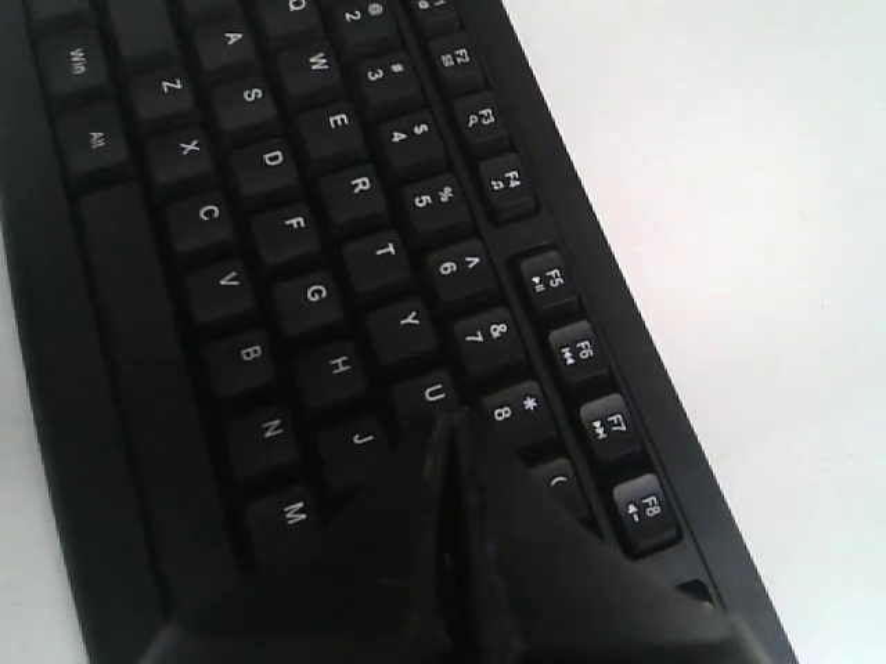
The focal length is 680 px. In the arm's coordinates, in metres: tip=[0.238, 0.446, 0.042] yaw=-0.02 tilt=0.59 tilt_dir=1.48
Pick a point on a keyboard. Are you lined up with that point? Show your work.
Keyboard: at (302, 228)
Where the gripper would land: (438, 490)
Offset right in the image ≈ -0.034 m
Offset up in the image ≈ 0.061 m
Image right, in the arm's axes = (cos(yaw), sin(yaw)) = (cos(-0.02), sin(-0.02)) = (1.000, -0.020)
Image up, in the arm's axes = (-sin(yaw), cos(yaw)) = (0.020, 1.000)
Move = offset right × image right + offset up × image up = -0.034 × (1.000, -0.020) + 0.061 × (0.020, 1.000) = (-0.033, 0.062) m
Target = tip + move = (0.238, 0.446) + (-0.033, 0.062) = (0.205, 0.508) m
Distance to move = √((-0.033)² + 0.062²) = 0.070 m
Lined up (within 0.02 m)? 0.070 ≥ 0.02, so no
